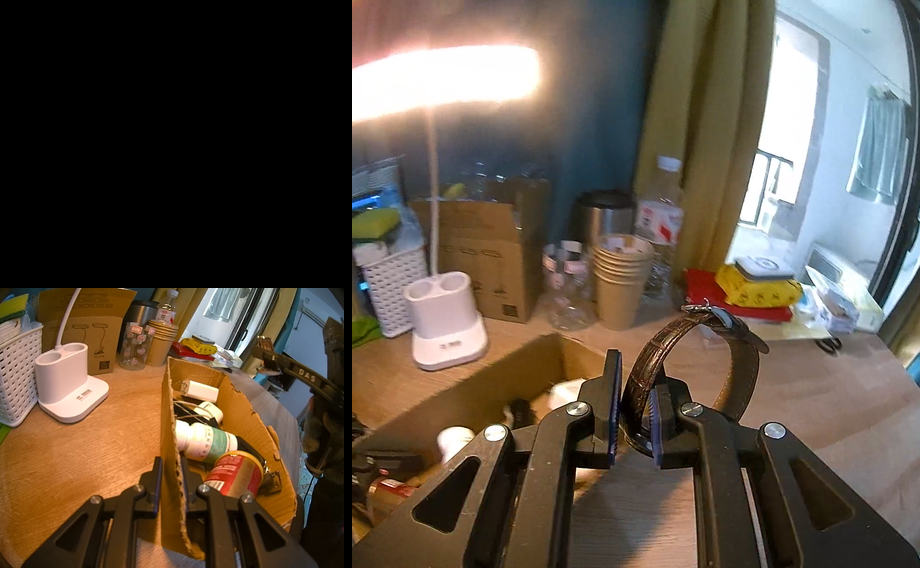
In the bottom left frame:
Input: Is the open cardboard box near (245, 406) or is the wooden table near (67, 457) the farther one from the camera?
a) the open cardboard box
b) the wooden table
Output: a) the open cardboard box
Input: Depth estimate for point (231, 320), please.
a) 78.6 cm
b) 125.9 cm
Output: b) 125.9 cm
